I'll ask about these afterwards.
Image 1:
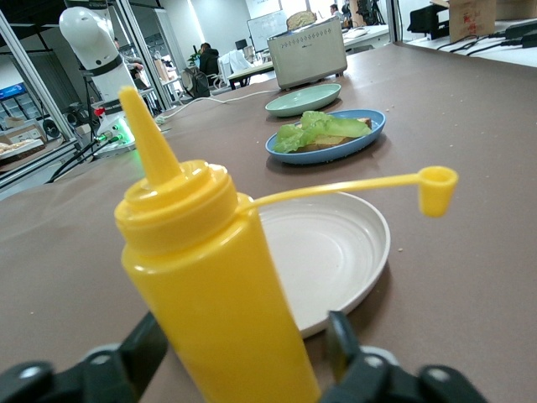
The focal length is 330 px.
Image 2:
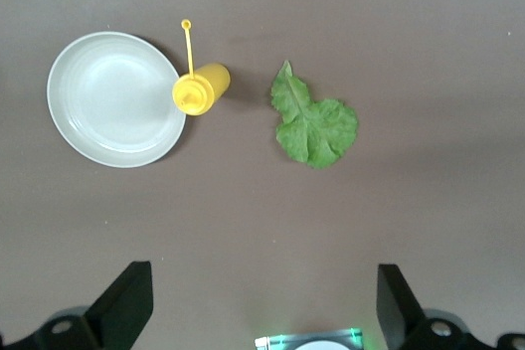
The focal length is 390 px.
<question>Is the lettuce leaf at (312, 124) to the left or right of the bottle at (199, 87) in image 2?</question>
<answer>right</answer>
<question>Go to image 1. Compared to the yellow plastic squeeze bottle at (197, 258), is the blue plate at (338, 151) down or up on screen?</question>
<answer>up</answer>
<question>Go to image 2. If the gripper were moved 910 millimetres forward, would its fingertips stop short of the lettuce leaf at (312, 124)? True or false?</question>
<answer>false</answer>
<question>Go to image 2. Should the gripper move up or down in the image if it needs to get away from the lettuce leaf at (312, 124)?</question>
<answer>down</answer>
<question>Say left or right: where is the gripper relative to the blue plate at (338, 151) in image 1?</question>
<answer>left</answer>
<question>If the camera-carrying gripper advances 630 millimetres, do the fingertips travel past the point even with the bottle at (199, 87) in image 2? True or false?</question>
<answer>true</answer>
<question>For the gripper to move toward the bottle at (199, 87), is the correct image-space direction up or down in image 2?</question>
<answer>up</answer>
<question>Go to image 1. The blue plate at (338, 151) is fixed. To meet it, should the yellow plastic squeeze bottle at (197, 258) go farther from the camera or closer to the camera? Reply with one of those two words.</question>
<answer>farther</answer>
